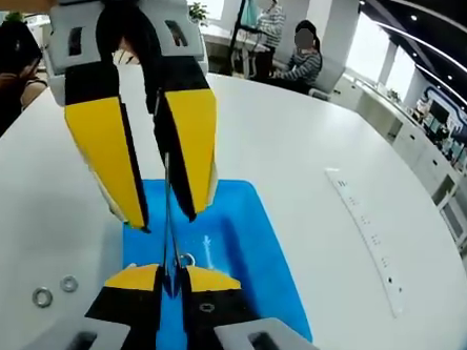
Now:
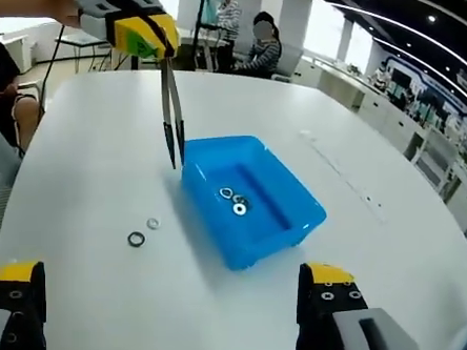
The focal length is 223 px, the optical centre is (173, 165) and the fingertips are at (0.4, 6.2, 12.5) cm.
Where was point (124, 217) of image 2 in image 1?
[45, 268]
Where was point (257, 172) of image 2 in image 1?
[241, 234]
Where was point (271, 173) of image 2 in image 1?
[257, 240]
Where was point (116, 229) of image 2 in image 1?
[29, 282]
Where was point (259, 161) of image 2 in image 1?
[247, 218]
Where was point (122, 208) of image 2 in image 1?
[49, 256]
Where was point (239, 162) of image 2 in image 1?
[224, 213]
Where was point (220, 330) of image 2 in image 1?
out of view
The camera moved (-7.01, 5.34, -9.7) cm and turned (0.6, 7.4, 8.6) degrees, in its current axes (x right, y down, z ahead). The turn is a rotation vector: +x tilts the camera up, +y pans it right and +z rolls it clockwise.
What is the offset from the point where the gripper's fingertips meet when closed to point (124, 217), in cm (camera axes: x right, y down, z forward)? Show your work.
In image 1: (45, 268)
Lens distortion: too large to triangulate
Estimated depth ≈ 24.4 cm
Right of the camera ≈ -5.6 cm
Down from the camera ≈ 5.8 cm
Offset = (right, down, depth) - fingertips = (-5.6, 5.8, 24.4) - (0.4, 6.2, 12.5) = (-6.0, -0.4, 11.9) cm
Is that point where the fingertips would close? no
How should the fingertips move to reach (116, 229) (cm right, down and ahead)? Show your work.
In image 1: (29, 282)
Lens distortion: too large to triangulate
Estimated depth ≈ 22.9 cm
Right of the camera ≈ -6.3 cm
Down from the camera ≈ 6.9 cm
Offset = (right, down, depth) - fingertips = (-6.3, 6.9, 22.9) - (0.4, 6.2, 12.5) = (-6.7, 0.7, 10.4) cm
Is that point where the fingertips would close? no
